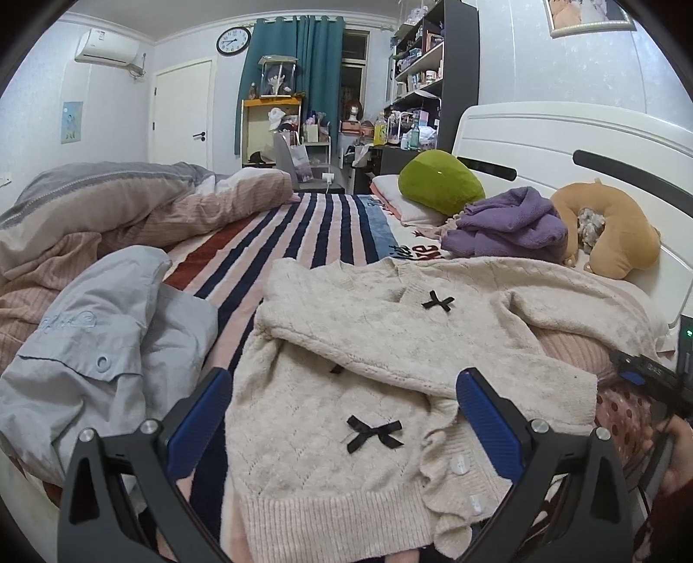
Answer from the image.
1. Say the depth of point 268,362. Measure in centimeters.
29.0 centimeters.
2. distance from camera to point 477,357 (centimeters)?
29.6 centimeters.
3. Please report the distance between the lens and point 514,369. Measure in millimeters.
286 millimeters.
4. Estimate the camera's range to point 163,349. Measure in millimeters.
254 millimeters.
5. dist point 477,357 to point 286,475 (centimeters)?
25.6 centimeters.
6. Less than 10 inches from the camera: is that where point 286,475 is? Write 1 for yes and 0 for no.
1
